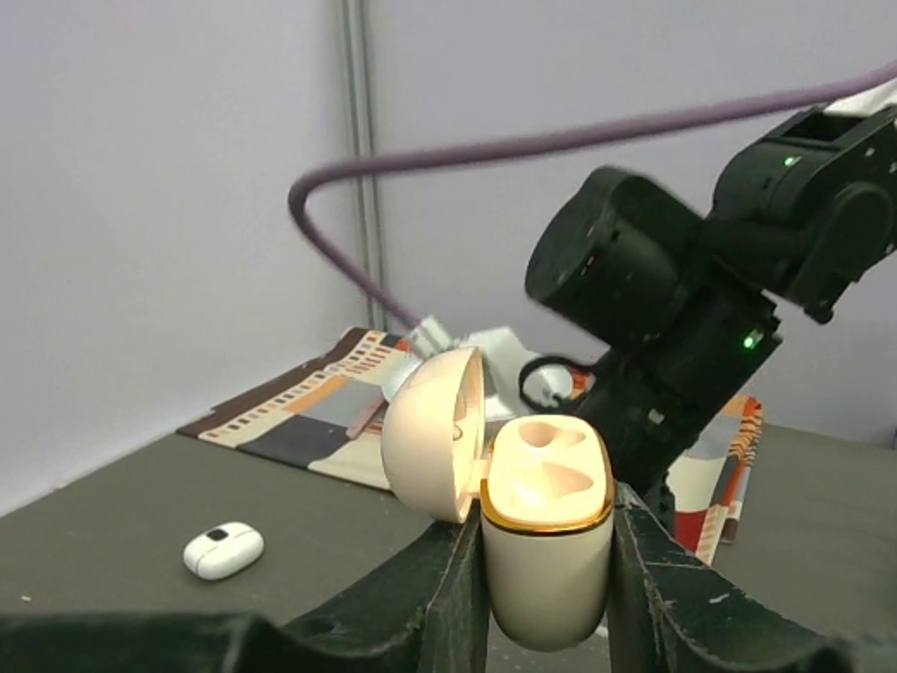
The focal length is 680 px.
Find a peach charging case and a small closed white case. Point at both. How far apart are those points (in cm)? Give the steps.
Peach charging case: at (546, 527), depth ≈ 10.4 cm
Small closed white case: at (224, 549), depth ≈ 50.6 cm
Offset across the image ≈ 25.7 cm
Depth offset = 50.6 − 10.4 = 40.2 cm
Distance = √(offset across the image² + depth offset²) = √(25.7² + 40.2²) = 47.7 cm
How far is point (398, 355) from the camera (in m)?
0.892
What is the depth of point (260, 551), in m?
0.526
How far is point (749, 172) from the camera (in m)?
0.314
